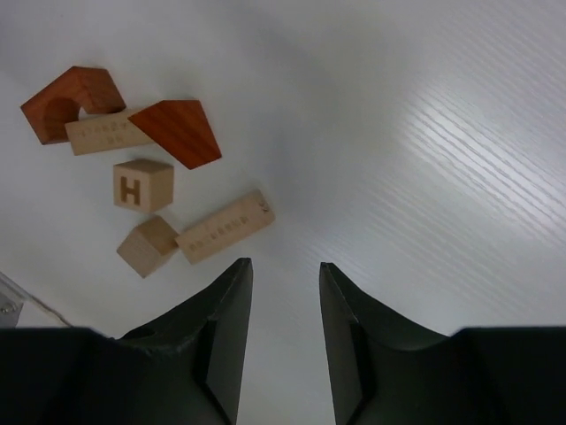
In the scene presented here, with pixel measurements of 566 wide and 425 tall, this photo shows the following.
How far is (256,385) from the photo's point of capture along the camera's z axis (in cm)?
30.2

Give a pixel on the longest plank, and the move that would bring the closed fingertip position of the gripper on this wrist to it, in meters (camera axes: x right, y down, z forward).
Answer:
[225, 227], offset (-0.042, -0.014, 0.098)

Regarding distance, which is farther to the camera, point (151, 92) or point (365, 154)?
point (151, 92)

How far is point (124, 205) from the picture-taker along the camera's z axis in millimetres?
244

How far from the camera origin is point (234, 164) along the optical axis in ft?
0.80

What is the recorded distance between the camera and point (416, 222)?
22.4cm

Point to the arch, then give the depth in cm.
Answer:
(72, 98), 22.9 cm

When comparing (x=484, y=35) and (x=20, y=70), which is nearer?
(x=484, y=35)

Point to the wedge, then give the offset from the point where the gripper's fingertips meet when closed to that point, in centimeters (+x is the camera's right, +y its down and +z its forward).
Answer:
[181, 132], offset (-6.6, -7.5, 7.3)

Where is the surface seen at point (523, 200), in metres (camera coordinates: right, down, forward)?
(0.139, -0.010, 0.204)

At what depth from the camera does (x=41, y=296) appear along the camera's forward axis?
33.8 cm

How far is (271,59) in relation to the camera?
0.22m

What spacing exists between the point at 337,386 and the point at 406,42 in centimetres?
18.3

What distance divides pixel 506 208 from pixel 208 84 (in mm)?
204

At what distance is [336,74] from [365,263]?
125 mm

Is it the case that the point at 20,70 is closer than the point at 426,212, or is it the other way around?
the point at 426,212

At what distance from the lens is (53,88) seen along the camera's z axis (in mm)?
230

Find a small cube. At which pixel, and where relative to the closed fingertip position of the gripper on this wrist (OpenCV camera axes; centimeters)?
(149, 245), offset (-9.8, -0.1, 10.1)

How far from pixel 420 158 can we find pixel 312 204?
7.5cm

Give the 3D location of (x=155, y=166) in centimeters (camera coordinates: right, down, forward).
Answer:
(-9.6, -3.6, 24.7)

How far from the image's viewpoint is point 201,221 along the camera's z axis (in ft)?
0.87
